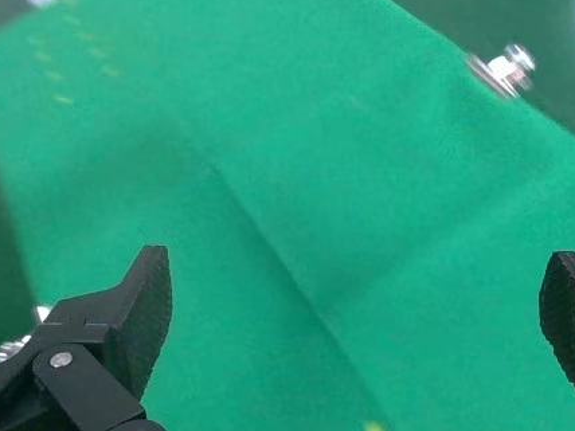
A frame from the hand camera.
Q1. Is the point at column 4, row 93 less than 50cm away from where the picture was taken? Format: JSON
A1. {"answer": false}

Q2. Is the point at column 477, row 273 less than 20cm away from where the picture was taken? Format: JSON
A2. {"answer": false}

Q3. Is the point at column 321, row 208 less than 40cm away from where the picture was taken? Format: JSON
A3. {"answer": false}

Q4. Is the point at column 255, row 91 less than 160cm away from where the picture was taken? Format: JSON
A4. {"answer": true}

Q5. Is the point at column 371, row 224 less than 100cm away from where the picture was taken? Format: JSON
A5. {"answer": true}

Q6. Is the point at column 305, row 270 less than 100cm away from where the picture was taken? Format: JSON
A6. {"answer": true}

